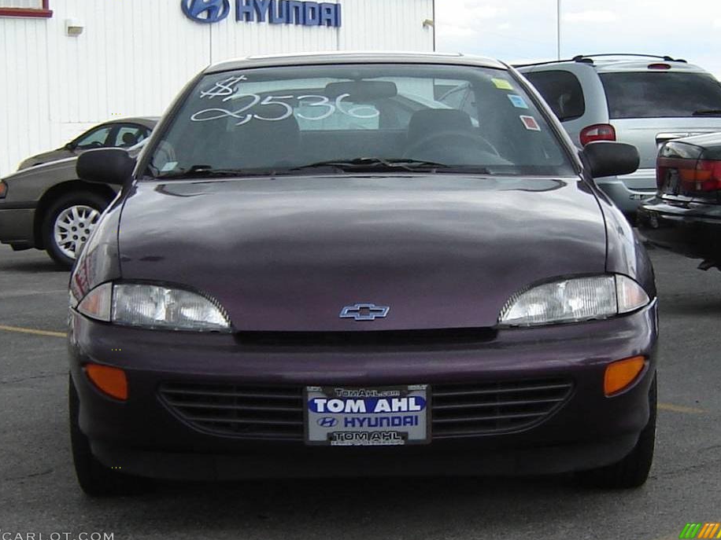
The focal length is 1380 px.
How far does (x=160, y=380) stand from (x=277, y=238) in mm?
563

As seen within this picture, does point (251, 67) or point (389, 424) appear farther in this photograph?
point (251, 67)

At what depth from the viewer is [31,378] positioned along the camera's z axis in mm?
6458

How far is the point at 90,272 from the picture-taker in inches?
161

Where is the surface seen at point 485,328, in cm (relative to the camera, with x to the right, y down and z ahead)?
(34, 16, 373)

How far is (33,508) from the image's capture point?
13.8 ft

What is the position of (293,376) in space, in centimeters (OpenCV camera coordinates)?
(-18, 28, 364)

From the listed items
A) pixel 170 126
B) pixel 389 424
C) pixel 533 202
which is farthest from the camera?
pixel 170 126

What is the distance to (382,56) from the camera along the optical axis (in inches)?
220

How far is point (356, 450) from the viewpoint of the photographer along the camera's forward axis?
147 inches

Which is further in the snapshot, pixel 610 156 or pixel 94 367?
pixel 610 156

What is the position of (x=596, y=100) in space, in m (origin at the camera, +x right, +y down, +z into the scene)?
(2.06, -1.49, 12.06)

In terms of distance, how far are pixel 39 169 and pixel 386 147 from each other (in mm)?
7090

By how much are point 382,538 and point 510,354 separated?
0.63 m

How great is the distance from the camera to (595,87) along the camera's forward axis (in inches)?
477

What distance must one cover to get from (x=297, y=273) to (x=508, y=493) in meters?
1.02

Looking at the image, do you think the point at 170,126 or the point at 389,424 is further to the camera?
the point at 170,126

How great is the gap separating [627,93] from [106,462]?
9084 mm

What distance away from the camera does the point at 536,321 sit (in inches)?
149

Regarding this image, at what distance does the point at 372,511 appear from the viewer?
408 cm

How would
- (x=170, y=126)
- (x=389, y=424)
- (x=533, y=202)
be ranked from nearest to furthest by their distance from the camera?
(x=389, y=424)
(x=533, y=202)
(x=170, y=126)

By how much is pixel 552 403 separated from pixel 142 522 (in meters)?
1.24

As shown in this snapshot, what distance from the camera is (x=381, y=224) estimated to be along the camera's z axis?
4062 mm
